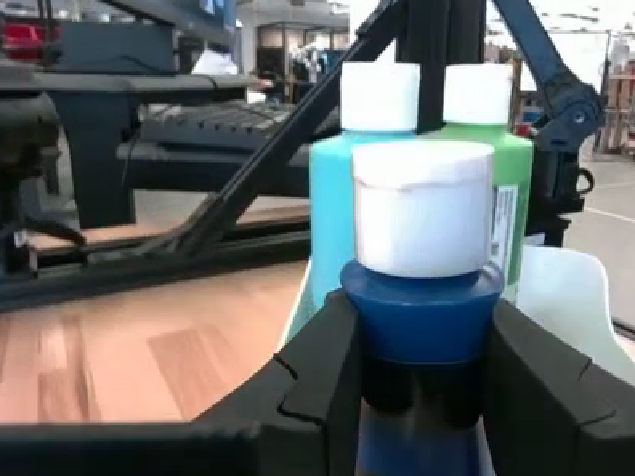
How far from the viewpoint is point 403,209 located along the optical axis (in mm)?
89

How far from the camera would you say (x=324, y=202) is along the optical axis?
0.611 feet

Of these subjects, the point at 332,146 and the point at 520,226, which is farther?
the point at 520,226

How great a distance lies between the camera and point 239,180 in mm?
430

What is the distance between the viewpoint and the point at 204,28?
40.04 inches

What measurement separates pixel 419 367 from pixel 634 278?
9.492 feet

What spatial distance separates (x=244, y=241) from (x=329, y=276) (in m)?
0.279

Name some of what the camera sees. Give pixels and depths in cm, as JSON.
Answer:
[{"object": "dark blue paint bottle", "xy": [420, 318], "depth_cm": 8.8}, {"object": "shoulder", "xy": [420, 353], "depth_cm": 9.0}, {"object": "teal bottle", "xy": [334, 205], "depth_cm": 18.3}, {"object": "green bottle", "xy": [509, 173], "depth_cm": 19.7}]

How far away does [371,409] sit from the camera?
0.318 ft

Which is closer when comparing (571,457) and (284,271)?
(571,457)

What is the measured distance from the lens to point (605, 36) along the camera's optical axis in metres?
4.433

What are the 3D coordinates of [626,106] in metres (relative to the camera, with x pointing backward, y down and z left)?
(-4.521, -1.223, -2.871)

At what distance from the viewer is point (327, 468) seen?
0.212 ft

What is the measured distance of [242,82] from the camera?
1081mm

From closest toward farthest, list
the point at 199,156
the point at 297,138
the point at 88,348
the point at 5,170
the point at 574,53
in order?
1. the point at 88,348
2. the point at 5,170
3. the point at 297,138
4. the point at 199,156
5. the point at 574,53

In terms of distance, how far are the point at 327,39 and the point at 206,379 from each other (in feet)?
15.013

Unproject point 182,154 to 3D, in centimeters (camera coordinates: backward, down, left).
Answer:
(-65.0, -10.2, 16.3)

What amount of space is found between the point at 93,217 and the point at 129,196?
0.055 metres
